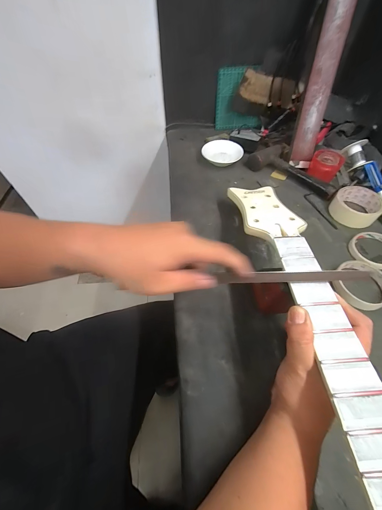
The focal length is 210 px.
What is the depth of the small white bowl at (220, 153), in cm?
56.2
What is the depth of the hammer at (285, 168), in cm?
53.1
